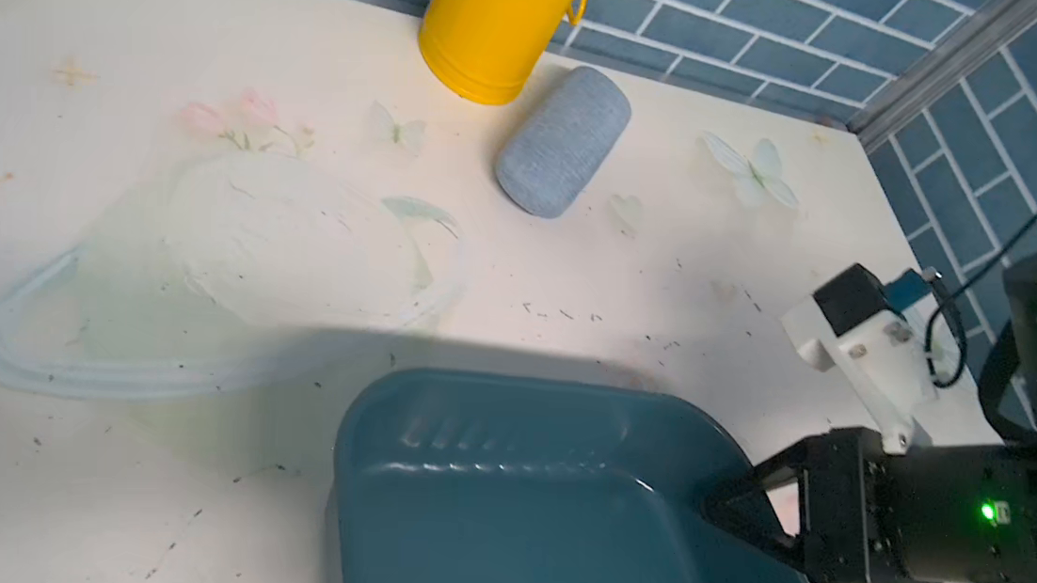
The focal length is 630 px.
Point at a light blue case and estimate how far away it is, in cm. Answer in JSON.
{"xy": [562, 154], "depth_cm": 45.0}
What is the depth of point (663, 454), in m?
0.377
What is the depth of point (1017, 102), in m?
0.646
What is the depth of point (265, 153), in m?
0.394
